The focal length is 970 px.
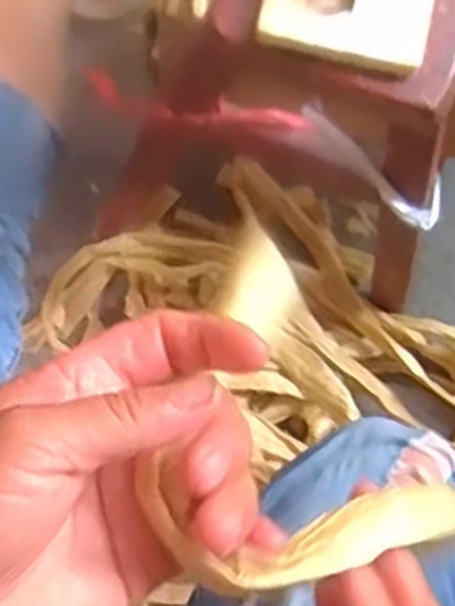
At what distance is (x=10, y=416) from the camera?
272 millimetres

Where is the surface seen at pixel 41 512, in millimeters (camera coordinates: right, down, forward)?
(-51, 57, 268)

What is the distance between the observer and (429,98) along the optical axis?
0.441m

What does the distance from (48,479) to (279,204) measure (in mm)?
589

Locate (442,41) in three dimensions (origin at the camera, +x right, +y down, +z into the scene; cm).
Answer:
(9.9, -12.1, 44.7)

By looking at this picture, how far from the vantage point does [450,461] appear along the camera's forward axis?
56.2cm

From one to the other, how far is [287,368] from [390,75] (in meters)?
0.373

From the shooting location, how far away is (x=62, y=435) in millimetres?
272

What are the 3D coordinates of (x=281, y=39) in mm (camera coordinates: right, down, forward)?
(24, -117, 429)

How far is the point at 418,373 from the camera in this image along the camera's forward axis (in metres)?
0.790

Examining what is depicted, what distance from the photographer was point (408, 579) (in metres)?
0.327

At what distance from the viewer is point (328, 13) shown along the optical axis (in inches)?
17.02

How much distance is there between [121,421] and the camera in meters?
0.275

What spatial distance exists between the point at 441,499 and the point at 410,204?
34.5 cm

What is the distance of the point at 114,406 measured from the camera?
279 mm

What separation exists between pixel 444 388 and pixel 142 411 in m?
0.584
